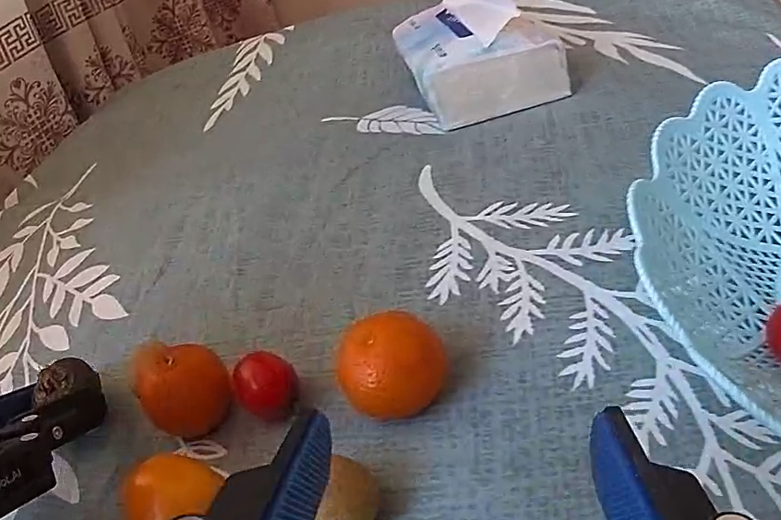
- The orange seen at (x=392, y=358) — how wide is it in reality? Roughly is fine.
- 4 cm.
- The brown kiwi-like fruit seen at (x=351, y=500) is how far from the camera? Roughly is fine.
- 16 cm.
- Guess how far the orange seen at (x=392, y=358) is from the lens. Roughly is fine.
- 19 cm.
